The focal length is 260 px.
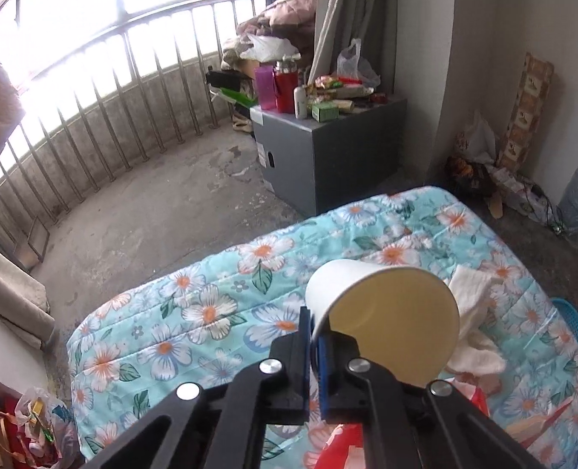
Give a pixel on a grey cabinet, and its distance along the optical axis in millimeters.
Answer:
(330, 153), 826 millimeters

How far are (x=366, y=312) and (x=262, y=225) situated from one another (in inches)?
36.86

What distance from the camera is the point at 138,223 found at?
3.922 ft

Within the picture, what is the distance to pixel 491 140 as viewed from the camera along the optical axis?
102.9 centimetres

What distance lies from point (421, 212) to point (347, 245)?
0.453ft

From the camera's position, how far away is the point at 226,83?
120.3 centimetres

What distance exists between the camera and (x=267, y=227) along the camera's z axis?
3.453ft

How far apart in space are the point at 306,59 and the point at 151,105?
1.124 meters

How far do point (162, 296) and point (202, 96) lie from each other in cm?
184.0

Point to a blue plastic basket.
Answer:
(570,320)

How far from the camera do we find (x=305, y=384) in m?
0.068

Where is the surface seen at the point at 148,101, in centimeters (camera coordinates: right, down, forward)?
(-98.7, -93.6, 146.7)

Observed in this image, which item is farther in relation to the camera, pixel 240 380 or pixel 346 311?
pixel 346 311

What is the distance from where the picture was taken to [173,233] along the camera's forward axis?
110.3cm

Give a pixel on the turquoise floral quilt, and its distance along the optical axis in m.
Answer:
[190, 307], 0.273 m

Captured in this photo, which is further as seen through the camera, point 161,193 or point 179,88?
point 179,88

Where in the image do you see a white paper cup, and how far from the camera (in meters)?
(383,318), 0.131 meters

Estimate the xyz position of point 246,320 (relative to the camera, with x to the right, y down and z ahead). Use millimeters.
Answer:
(-43, 86, 252)

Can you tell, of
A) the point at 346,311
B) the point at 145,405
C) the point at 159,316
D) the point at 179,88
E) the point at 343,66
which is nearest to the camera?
the point at 346,311

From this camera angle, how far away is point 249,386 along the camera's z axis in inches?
2.44

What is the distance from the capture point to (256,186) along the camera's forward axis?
4.101ft
